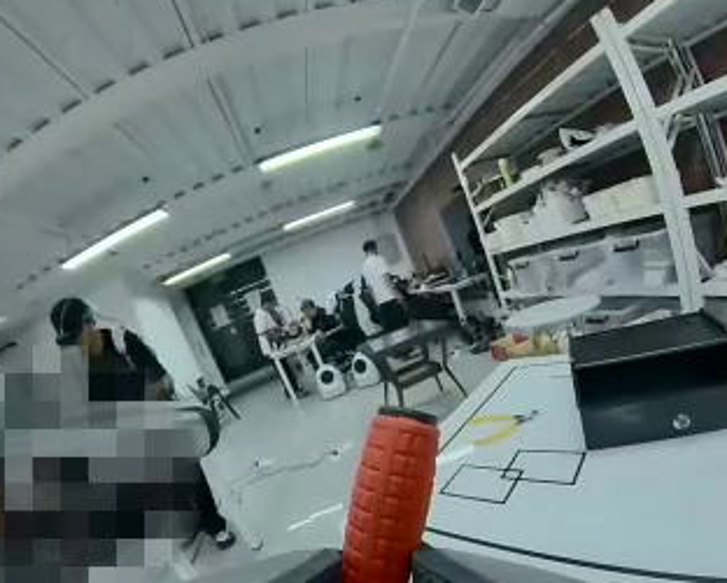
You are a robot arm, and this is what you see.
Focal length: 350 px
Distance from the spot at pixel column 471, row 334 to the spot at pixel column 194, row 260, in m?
4.69 metres.
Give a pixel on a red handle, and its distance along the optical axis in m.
column 385, row 502, 0.08 metres
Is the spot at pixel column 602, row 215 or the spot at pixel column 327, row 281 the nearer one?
The spot at pixel column 602, row 215.
